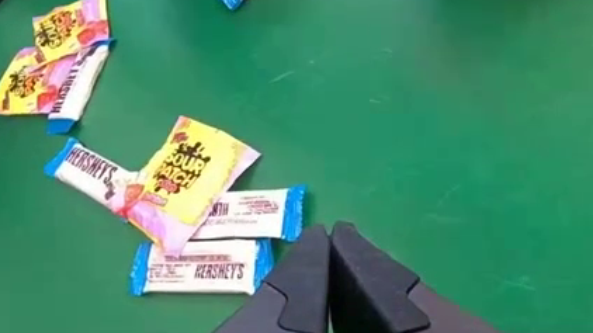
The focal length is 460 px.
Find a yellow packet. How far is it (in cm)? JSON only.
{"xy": [72, 25], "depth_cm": 41.4}
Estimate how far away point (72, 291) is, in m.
0.298
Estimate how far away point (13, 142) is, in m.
0.387
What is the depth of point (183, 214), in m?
0.277
